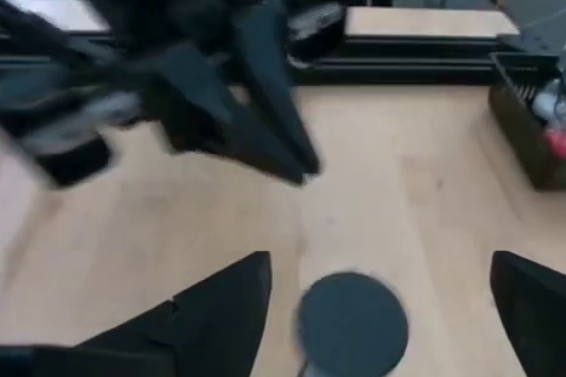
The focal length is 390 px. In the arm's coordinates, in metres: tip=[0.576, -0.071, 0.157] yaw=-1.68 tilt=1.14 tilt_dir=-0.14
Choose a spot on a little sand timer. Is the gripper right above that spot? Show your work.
Little sand timer: pixel (350, 342)
Spot straight below the gripper: (366, 329)
Gap right in the picture ≈ -0.006 m
Gap up in the picture ≈ -0.005 m
Picture right, in the arm's axes = (cos(yaw), sin(yaw)) = (cos(-1.68), sin(-1.68)) = (-0.109, -0.994)
Picture up, in the arm's axes = (-sin(yaw), cos(yaw)) = (0.994, -0.109)
Move = gap right · picture right + gap up · picture up = -0.006 · (-0.109, -0.994) + (-0.005) · (0.994, -0.109) = (-0.004, 0.007) m
Target = tip + move = (0.576, -0.071) + (-0.004, 0.007) = (0.572, -0.064) m
Length of the move = √((-0.004)² + 0.007²) = 0.008 m
Lined up (within 0.02 m)? 0.008 < 0.02, so yes
